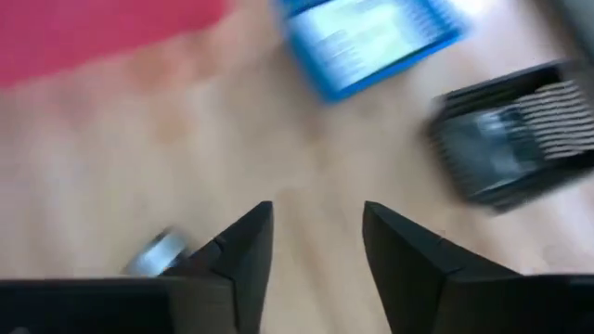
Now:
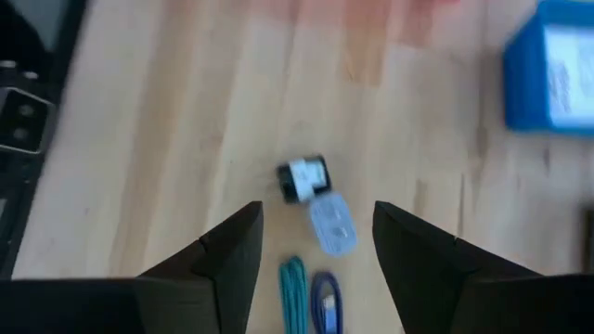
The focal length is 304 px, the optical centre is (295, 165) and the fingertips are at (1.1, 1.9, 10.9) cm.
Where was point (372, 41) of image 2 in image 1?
[169, 94]
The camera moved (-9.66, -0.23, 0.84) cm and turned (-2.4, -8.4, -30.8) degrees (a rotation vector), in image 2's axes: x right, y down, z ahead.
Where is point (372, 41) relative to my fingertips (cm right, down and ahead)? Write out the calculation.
Match in image 1: (169, 94)
Lens distortion: small
Corrected for the turn = (169, 94) rotated by (2.4, 8.4, 30.8) degrees = (270, 42)
Parallax in x = 270 - 372 = -102 px
Pixels from centre = 270 - 295 = -25 px
Depth = (focal length * move right - pixels from centre * move ahead) / parallax = (304 * (-9.66) - (-25) * 0.84) / (-102) = (-2936.64 - (-21)) / (-102) = -2915.64 / (-102) = 28.6 cm
Right of the camera ~ 7.4 cm
Down from the camera ~ -11.8 cm
From the fingertips = (right, down, depth) - fingertips = (7.4, -11.8, 28.6) - (1.1, 1.9, 10.9) = (6.3, -13.7, 17.7) cm
Between the fingers? no
